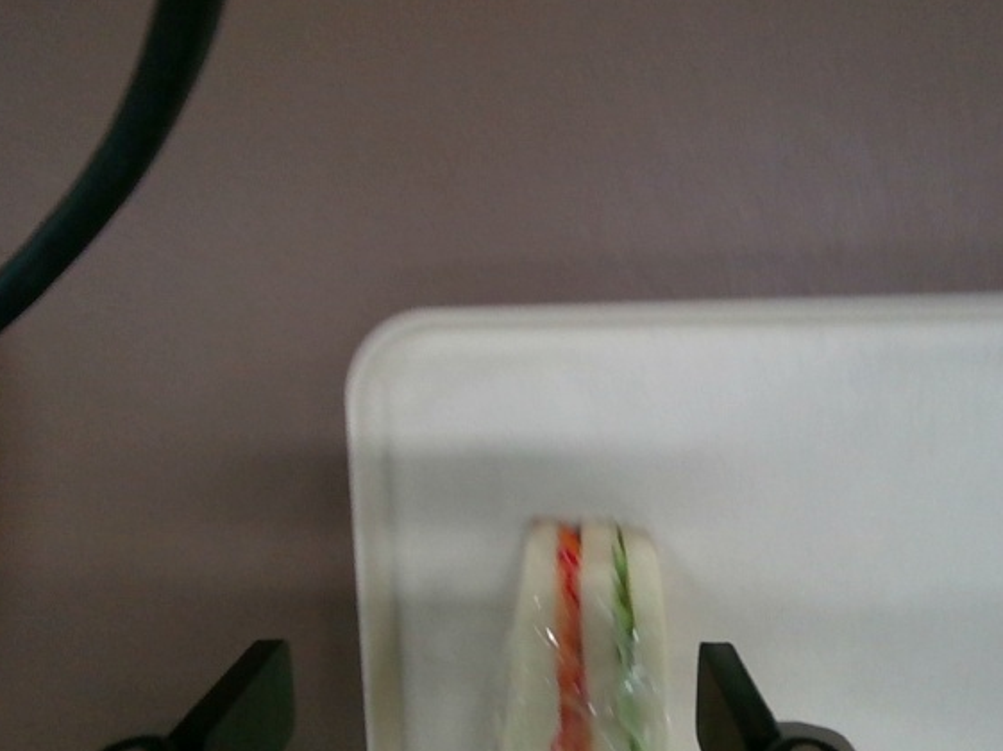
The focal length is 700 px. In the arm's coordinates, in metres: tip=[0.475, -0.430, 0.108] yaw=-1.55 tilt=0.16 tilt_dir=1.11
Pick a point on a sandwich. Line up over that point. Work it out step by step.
Sandwich: at (583, 698)
Where the gripper would land: (553, 547)
Offset right in the picture: about 0.014 m
Offset up in the picture: about -0.039 m
Picture right, in the arm's axes = (cos(yaw), sin(yaw)) = (cos(-1.55), sin(-1.55)) = (0.021, -1.000)
Picture up, in the arm's axes = (-sin(yaw), cos(yaw)) = (1.000, 0.021)
Move = offset right * picture right + offset up * picture up = 0.014 * (0.021, -1.000) + (-0.039) * (1.000, 0.021) = (-0.039, -0.015) m
New position = tip + move = (0.475, -0.430) + (-0.039, -0.015) = (0.436, -0.445) m
Distance to move = sqrt((-0.039)^2 + (-0.015)^2) = 0.042 m
Lined up before the move (within 0.02 m)? 0.042 >= 0.02, so no
